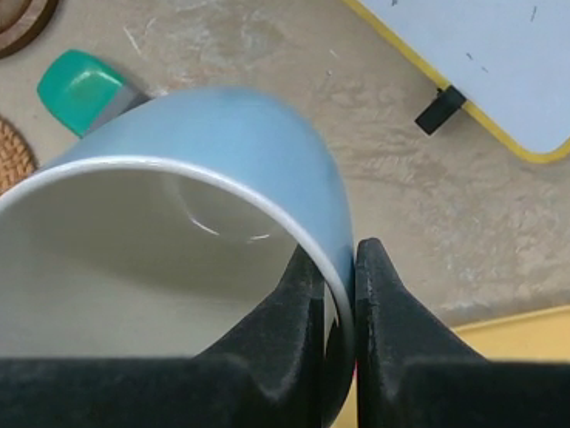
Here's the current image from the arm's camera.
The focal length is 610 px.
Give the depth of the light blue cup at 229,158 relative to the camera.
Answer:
11.6 centimeters
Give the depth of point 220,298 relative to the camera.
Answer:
18.5 centimeters
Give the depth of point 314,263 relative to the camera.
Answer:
12.3 centimeters
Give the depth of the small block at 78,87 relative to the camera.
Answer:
36.0 centimeters
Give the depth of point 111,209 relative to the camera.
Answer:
16.7 centimeters
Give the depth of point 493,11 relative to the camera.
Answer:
31.3 centimeters
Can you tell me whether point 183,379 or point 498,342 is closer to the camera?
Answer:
point 183,379
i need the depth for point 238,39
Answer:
37.5 centimeters
